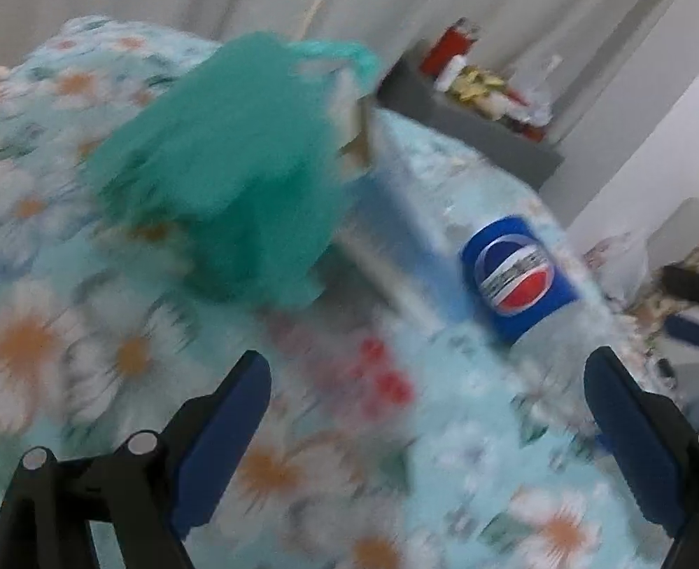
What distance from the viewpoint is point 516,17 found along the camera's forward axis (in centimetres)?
108.4

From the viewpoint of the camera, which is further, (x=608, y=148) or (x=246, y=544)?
(x=608, y=148)

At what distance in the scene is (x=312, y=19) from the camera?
35.68 inches

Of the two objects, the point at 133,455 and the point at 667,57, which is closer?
the point at 133,455

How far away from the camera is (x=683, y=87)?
90.9 cm

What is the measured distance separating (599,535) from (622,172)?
4.263 ft

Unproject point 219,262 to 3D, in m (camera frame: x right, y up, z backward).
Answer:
(-0.058, 0.009, -0.184)

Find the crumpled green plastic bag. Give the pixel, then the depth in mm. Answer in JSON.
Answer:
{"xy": [216, 174], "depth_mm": 111}

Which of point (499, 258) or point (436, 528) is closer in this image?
point (436, 528)

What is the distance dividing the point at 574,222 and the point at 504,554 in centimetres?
136.2

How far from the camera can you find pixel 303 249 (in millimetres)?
134

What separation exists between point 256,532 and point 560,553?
156 mm

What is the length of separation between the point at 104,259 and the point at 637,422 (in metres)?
0.207

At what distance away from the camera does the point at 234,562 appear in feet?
0.408

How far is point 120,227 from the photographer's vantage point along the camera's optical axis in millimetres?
192

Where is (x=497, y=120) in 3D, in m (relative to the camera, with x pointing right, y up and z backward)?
(0.385, 0.435, -1.038)

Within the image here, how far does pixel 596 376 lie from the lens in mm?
100

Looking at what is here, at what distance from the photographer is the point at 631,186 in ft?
3.944
